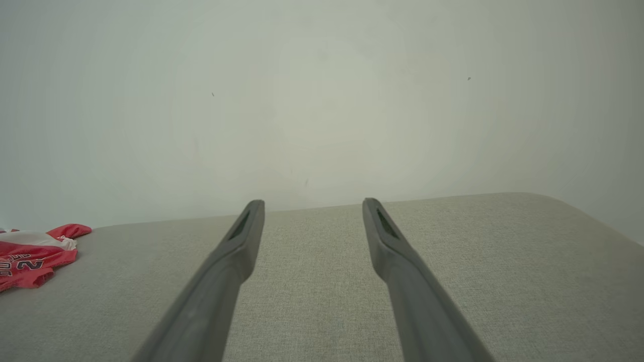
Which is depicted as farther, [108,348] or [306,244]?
[306,244]

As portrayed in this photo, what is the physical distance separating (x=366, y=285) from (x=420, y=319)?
0.740 ft

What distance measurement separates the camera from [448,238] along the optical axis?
33.4cm

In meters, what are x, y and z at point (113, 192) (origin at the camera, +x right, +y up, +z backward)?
(-0.624, 0.018, -0.714)

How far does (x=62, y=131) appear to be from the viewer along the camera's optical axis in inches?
25.84

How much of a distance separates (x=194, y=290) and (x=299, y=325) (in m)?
0.20

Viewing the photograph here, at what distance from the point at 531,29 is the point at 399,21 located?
0.865 ft

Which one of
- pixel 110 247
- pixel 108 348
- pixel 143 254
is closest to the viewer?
pixel 108 348

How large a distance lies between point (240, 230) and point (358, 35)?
0.55 meters

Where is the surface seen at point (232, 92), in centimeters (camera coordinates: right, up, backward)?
(-21.2, 25.0, -57.1)

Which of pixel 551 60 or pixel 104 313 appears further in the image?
pixel 551 60

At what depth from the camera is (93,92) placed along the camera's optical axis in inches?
23.84

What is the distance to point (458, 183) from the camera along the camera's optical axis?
23.51 inches

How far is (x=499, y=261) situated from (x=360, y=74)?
0.44 m

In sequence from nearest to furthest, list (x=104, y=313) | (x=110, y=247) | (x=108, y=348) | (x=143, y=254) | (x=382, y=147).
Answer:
(x=108, y=348) < (x=104, y=313) < (x=143, y=254) < (x=110, y=247) < (x=382, y=147)

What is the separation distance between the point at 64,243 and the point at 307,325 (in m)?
0.53

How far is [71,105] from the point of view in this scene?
62.3 cm

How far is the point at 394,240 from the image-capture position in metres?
0.09

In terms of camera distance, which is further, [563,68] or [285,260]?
[563,68]

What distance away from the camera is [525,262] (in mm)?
277

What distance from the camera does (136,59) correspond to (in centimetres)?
56.5

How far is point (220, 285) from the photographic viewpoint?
0.237ft

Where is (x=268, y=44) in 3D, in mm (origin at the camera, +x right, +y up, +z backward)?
(-118, 334, -526)
